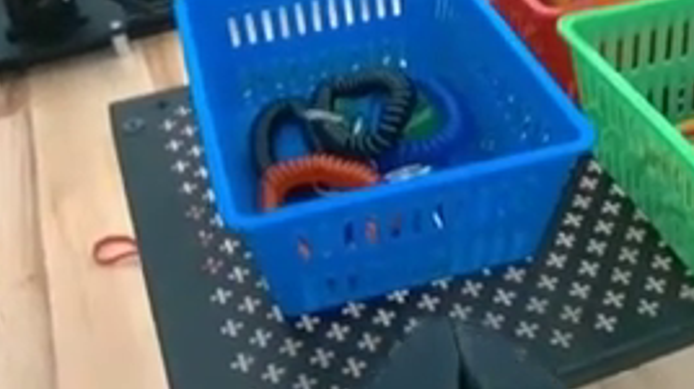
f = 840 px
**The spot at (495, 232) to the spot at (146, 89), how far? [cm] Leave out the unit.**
44.9

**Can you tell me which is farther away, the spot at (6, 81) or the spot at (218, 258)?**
spot at (6, 81)

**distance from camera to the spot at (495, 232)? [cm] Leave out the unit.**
26.8

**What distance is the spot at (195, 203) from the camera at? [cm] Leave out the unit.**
33.4

